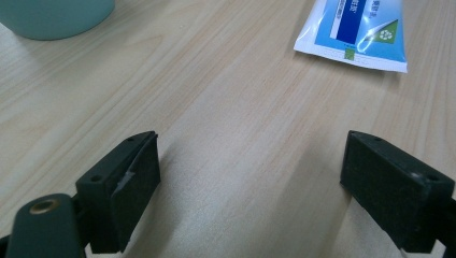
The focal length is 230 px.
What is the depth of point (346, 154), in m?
0.085
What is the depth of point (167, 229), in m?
0.091
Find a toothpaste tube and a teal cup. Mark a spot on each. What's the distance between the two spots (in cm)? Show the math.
Toothpaste tube: at (352, 32), depth ~ 13.3 cm
Teal cup: at (43, 19), depth ~ 12.9 cm
Difference in the image plane ~ 17.5 cm
Depth difference = 13.3 - 12.9 = 0.4 cm
Straight-line distance = sqrt(difference in the image plane**2 + depth difference**2) = sqrt(17.5**2 + 0.4**2) = 17.5 cm
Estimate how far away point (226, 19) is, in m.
0.154
